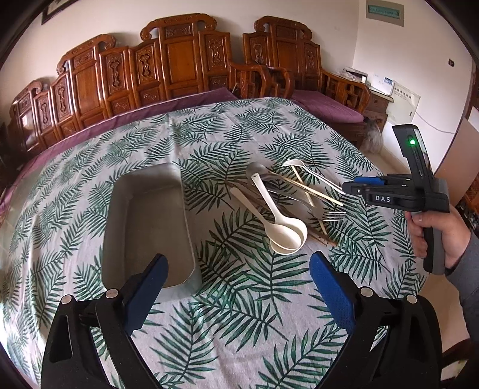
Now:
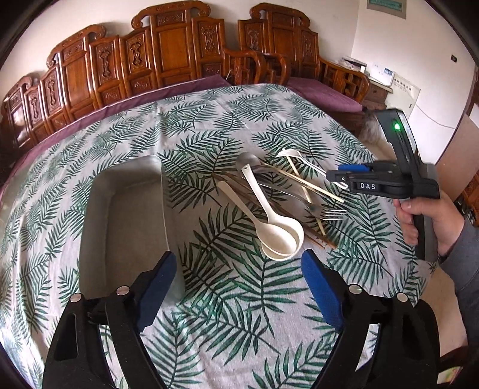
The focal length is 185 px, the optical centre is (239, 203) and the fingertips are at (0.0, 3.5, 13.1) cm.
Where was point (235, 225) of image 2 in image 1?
[246, 226]
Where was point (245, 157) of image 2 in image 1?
[254, 166]
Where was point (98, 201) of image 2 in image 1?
[119, 204]
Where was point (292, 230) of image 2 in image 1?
[298, 230]
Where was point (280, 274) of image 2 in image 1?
[287, 268]
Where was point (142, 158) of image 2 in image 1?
[160, 165]
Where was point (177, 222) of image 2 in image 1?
[194, 223]
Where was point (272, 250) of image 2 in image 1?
[280, 245]
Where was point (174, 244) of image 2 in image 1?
[192, 242]
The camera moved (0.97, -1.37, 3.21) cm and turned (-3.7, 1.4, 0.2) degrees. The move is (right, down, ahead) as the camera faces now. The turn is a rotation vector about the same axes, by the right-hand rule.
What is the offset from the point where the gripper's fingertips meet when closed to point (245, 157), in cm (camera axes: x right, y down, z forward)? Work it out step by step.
In image 1: (254, 166)
Lens distortion: small
Without the rotation = (254, 166) rotated by (3.7, -1.4, -0.2) degrees = (249, 153)
Shift in x = 249 − 245 = 4 px, too small to triangulate
Depth ≈ 30.9 cm
Right of the camera ≈ 1.1 cm
Down from the camera ≈ -7.9 cm
From the fingertips = (right, down, depth) − fingertips = (1.1, -7.9, 30.9) − (0.0, 3.5, 13.1) = (1.1, -11.4, 17.8) cm
Between the fingers? no
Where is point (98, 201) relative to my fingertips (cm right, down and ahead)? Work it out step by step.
In image 1: (119, 204)
Lens distortion: too large to triangulate
Depth ≈ 22.5 cm
Right of the camera ≈ -21.7 cm
Down from the camera ≈ -0.4 cm
From the fingertips = (right, down, depth) − fingertips = (-21.7, -0.4, 22.5) − (0.0, 3.5, 13.1) = (-21.7, -3.9, 9.4) cm
Between the fingers? no
